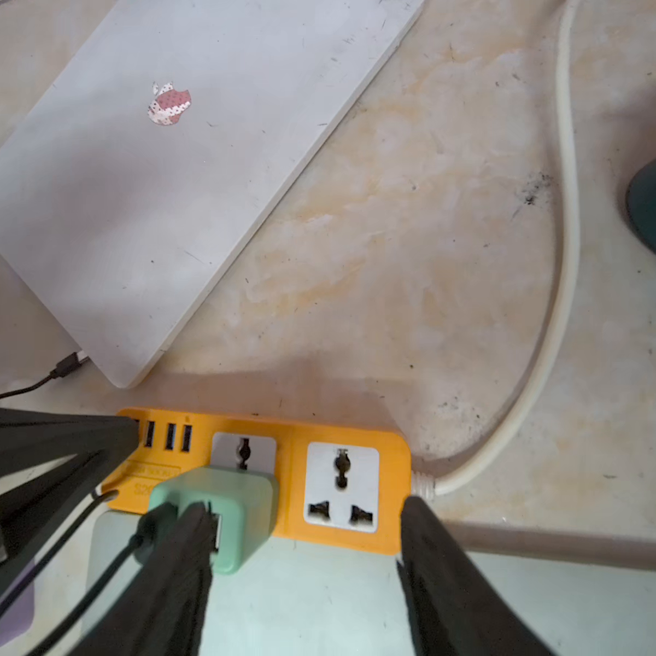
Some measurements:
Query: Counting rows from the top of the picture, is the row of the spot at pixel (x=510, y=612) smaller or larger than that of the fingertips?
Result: Larger.
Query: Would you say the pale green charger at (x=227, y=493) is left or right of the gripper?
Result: Left.
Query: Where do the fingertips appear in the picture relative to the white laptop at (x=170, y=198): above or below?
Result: Below.
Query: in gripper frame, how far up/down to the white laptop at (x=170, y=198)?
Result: 48 millimeters up.
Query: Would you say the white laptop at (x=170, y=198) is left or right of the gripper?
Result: Left.
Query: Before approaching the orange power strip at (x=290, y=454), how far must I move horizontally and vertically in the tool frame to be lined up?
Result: 6 millimeters to the left / 45 millimeters down.
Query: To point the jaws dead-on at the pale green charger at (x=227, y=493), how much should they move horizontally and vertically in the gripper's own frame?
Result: 29 millimeters to the left / 28 millimeters down.
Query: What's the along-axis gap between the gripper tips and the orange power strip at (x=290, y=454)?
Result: Around 70 millimeters.
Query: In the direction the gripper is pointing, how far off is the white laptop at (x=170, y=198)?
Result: Around 187 millimeters.
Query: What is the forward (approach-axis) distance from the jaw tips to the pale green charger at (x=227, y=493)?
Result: Around 35 millimeters.
